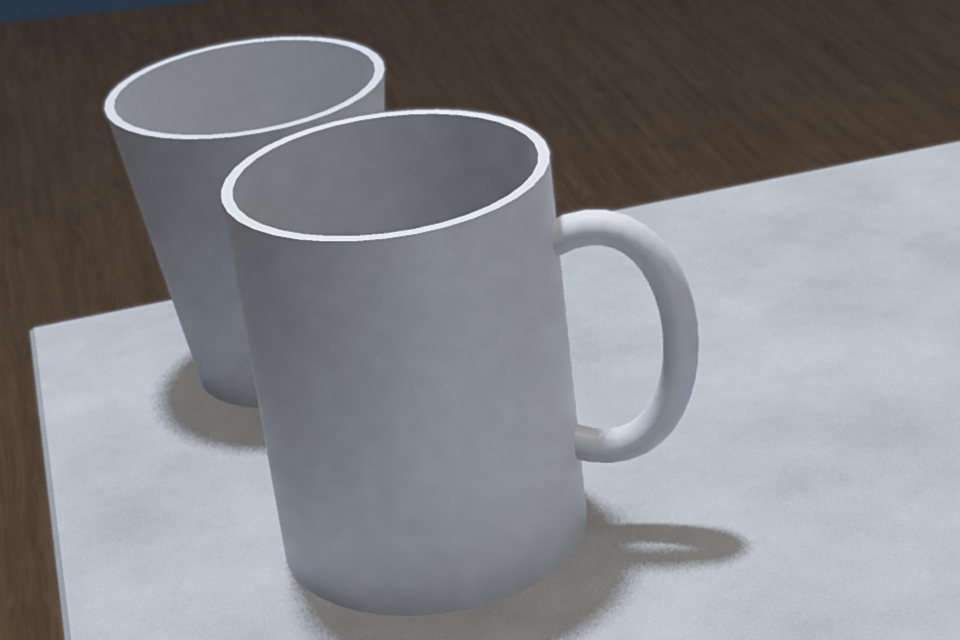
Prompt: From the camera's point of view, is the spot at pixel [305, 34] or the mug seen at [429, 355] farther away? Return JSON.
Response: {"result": "spot at pixel [305, 34]"}

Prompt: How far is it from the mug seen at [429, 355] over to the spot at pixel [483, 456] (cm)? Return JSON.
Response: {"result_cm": 3.6}

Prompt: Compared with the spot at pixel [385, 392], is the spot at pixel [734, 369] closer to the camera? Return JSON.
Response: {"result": false}

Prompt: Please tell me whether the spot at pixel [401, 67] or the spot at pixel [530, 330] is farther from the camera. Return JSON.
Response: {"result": "spot at pixel [401, 67]"}

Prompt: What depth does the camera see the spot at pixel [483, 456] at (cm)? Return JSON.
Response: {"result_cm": 57.3}

